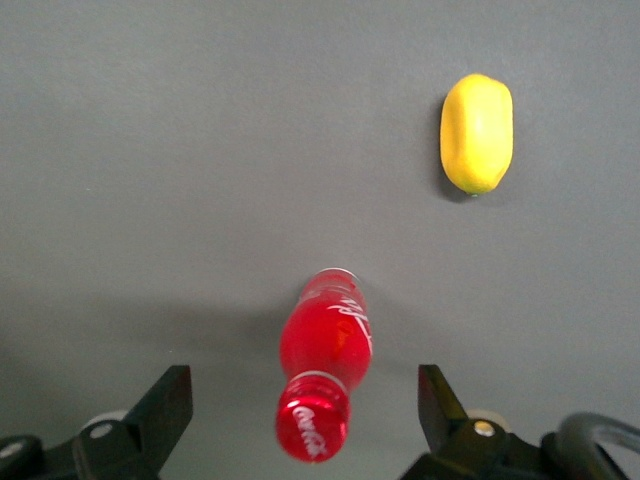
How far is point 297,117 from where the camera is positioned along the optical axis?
0.309 m

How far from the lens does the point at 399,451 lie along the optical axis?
33.7 cm

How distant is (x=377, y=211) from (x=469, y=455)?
0.787 ft

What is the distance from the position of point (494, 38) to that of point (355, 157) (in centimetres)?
14.1

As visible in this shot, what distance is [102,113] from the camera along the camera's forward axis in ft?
1.033

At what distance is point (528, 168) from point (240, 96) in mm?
238

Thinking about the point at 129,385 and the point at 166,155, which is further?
the point at 129,385

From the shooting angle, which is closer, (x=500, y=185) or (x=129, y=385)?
(x=500, y=185)

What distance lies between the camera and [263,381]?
1.098ft

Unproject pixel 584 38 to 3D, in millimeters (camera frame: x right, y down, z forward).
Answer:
(200, -155, 294)

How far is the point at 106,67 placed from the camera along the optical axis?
311 millimetres

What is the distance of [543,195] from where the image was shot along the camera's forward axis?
1.010 feet

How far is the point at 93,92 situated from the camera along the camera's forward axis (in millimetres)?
313

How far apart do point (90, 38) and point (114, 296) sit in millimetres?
214

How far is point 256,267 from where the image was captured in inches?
12.75

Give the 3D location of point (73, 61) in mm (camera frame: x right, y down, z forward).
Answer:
(-205, -146, 311)

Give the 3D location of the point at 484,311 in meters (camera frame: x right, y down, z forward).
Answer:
(0.133, 0.059, 0.320)

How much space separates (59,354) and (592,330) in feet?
1.512

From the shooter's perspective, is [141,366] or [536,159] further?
[141,366]

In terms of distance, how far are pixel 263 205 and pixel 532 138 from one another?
8.74 inches

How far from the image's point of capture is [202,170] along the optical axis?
31.7cm
